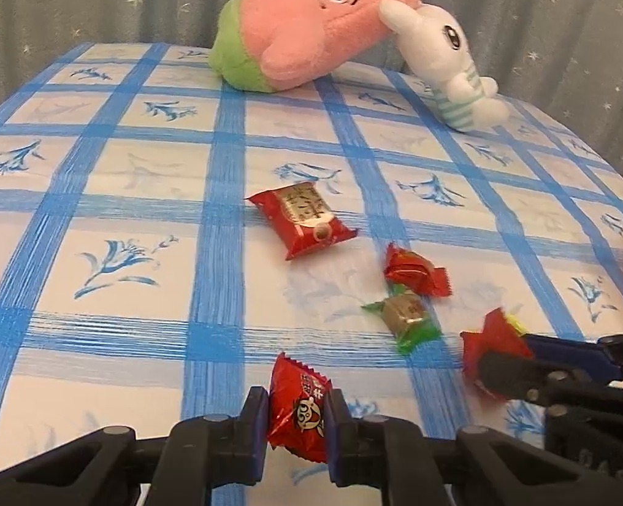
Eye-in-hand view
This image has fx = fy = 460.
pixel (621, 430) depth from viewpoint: 10.5 cm
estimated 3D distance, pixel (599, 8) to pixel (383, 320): 83.8 cm
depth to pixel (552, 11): 68.7 cm
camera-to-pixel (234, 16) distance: 43.9 cm
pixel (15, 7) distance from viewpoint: 55.2 cm
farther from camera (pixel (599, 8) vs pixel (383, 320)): Pixel (599, 8)
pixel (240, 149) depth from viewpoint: 37.3 cm
